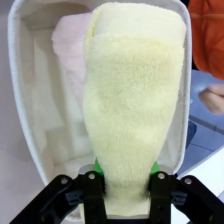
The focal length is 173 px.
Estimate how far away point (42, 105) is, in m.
0.251
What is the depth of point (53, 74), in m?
0.248
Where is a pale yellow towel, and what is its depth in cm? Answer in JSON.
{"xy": [133, 100], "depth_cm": 10.5}
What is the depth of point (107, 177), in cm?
11.5
